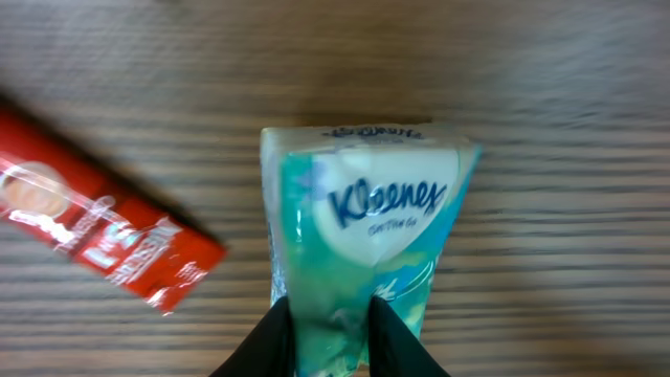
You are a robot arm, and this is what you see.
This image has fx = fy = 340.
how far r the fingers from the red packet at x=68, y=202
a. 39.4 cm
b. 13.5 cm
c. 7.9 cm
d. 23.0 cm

c

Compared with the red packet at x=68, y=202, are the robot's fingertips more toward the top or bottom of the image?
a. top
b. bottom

b

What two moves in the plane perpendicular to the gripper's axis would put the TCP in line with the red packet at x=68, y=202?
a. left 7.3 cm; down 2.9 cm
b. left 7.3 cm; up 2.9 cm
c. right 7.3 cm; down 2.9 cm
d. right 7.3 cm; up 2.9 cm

b

